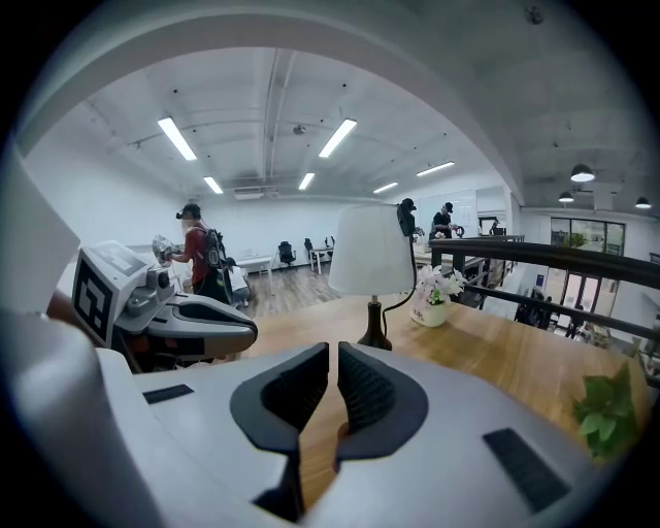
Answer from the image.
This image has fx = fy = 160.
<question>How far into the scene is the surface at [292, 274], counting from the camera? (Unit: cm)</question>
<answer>522.6 centimeters</answer>
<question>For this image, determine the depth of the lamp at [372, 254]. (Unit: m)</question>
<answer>0.285 meters</answer>
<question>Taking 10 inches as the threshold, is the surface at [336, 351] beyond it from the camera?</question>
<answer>yes</answer>
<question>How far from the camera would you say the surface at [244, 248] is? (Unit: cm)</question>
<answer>544.8 centimeters</answer>
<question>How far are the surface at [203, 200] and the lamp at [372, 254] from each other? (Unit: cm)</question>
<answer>710.4 centimeters</answer>
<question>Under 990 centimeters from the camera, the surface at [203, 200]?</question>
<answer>yes</answer>
